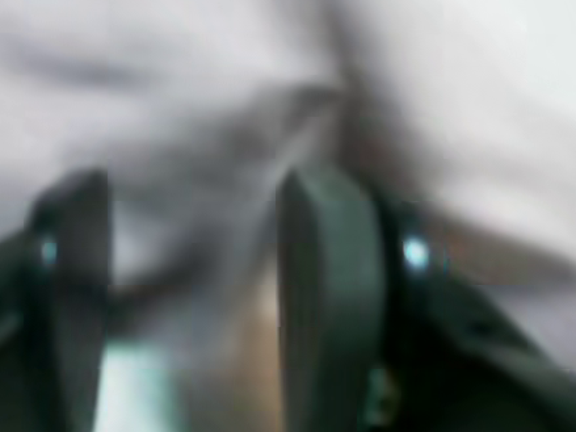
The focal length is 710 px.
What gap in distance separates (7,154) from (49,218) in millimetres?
52

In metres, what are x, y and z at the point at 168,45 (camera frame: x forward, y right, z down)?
(0.160, -0.027, -0.038)

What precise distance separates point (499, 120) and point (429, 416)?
12.8 cm

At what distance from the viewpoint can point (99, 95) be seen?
0.488 feet

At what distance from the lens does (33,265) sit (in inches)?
3.30

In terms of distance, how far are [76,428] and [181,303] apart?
0.048 m

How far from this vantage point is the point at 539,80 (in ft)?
0.710

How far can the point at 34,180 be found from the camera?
0.441ft

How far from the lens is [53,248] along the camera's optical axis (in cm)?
8.6

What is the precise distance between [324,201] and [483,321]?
0.085ft

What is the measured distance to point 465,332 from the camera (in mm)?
83

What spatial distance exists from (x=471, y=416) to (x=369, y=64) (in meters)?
0.119

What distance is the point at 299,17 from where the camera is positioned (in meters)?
0.180

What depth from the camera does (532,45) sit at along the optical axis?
0.721 ft

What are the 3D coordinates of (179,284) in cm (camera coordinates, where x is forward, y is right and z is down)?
(14.3, -2.2, 1.4)

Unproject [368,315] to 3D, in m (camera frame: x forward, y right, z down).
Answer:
(0.089, 0.010, 0.012)

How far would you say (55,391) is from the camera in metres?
0.089
